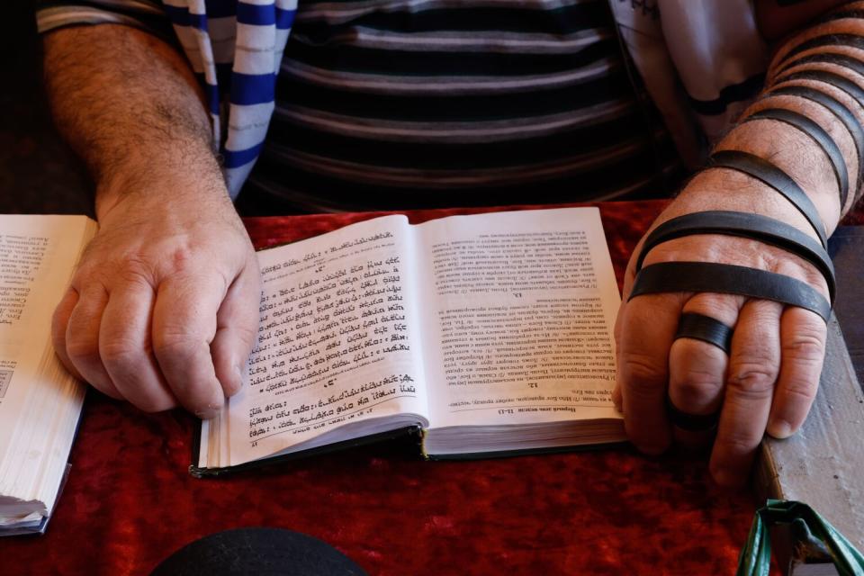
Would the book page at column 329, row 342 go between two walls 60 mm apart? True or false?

false

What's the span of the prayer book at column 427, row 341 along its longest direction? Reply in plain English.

The span of the prayer book at column 427, row 341 along its longest direction is 233 mm.

